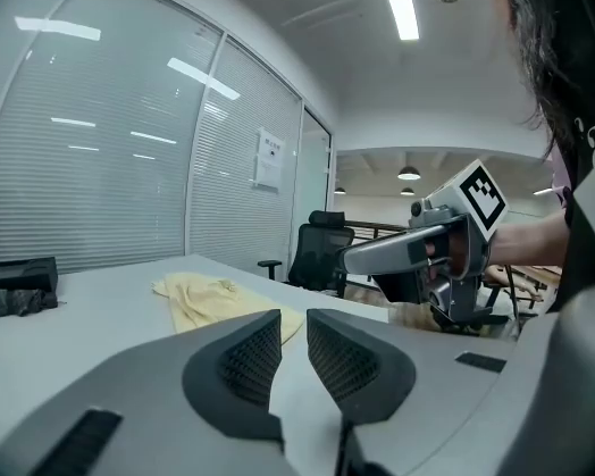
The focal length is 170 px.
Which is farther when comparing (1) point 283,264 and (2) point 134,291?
(1) point 283,264

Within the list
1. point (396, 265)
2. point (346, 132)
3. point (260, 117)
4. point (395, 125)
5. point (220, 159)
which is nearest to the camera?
point (396, 265)

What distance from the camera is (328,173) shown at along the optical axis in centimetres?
247.2

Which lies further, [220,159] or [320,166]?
[320,166]

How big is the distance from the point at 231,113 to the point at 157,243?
38.61 inches

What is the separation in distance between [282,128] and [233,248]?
1.180m

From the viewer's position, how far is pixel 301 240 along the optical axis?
1.566 meters

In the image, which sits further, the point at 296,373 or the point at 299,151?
the point at 299,151

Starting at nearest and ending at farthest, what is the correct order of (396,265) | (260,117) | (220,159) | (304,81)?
(396,265) → (220,159) → (260,117) → (304,81)

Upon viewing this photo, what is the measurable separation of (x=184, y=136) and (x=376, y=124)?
252.1 cm

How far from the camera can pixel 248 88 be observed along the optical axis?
40.55 inches

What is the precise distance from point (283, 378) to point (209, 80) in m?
1.453

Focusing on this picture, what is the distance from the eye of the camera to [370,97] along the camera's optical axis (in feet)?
6.887

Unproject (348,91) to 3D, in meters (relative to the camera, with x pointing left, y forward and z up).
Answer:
(-0.882, 2.276, 2.455)

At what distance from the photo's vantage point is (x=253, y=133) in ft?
3.869

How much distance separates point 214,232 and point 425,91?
3209 mm

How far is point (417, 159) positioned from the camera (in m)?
3.345

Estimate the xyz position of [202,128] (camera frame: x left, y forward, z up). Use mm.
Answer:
(577, 844, 664)

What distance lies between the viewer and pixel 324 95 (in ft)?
6.465

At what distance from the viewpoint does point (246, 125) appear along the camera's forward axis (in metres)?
1.112

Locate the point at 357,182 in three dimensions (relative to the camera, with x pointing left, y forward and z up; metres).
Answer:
(-1.509, 4.070, 1.389)

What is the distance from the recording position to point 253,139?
47.01 inches

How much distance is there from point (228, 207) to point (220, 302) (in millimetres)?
872
